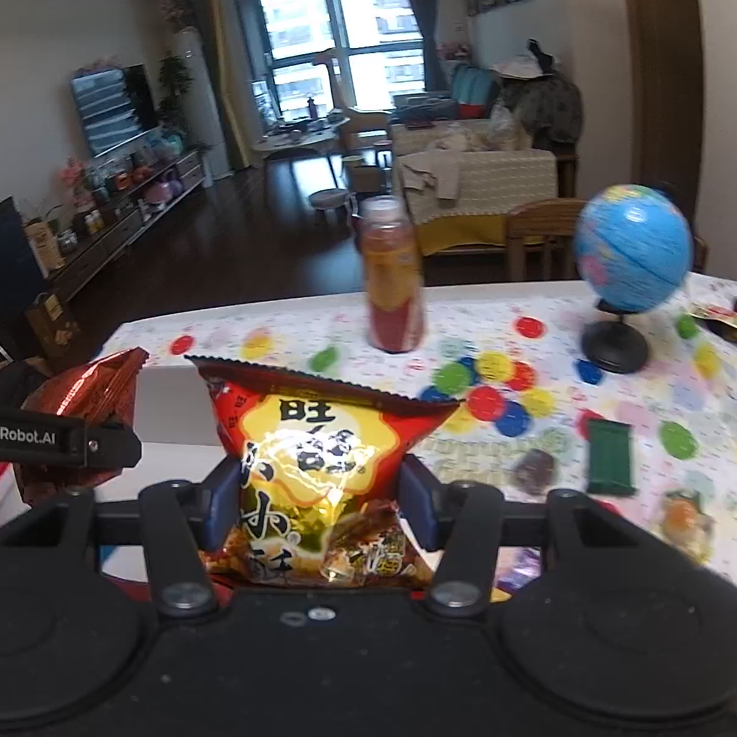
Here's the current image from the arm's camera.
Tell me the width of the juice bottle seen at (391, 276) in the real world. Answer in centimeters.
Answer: approximately 6.7 cm
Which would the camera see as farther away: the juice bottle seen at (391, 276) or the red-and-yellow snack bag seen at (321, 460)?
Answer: the juice bottle
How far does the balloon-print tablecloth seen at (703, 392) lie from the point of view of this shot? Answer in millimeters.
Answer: approximately 395 mm
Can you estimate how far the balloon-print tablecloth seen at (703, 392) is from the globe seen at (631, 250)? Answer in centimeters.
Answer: approximately 20.3 cm
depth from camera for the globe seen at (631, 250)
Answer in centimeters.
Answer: approximately 36.7 cm
